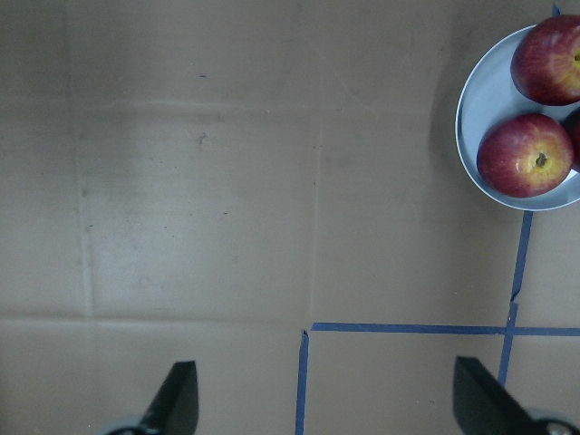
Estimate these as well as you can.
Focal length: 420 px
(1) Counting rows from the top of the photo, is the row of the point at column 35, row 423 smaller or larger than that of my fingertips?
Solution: larger
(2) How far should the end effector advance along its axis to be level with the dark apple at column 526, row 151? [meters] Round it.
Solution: approximately 0.22 m
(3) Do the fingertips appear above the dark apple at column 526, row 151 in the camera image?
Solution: no
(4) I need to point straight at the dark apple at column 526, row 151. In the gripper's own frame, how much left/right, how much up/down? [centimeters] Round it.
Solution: 20 cm to the right, 10 cm up
